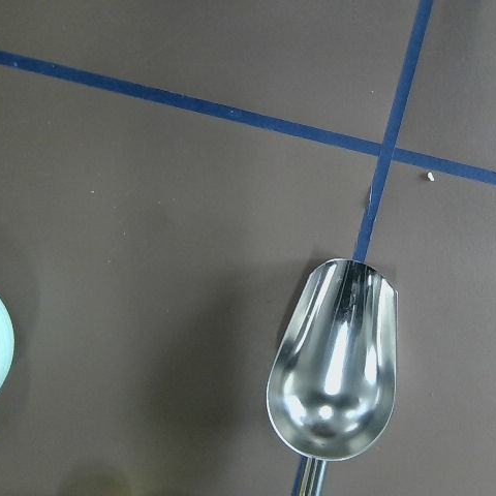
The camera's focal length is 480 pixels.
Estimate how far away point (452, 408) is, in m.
0.40
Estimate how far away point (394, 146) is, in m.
0.37
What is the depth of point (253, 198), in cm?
37.4
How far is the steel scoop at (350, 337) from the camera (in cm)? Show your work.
Actual size ≈ 15.3 cm
Edge pixels: (308, 456), (375, 269)
Apparent size = √((375 - 308)² + (456 - 269)²) = 199 px
Depth = focal length × actual size / apparent size = 480 × 15.3 / 199 = 36.9 cm
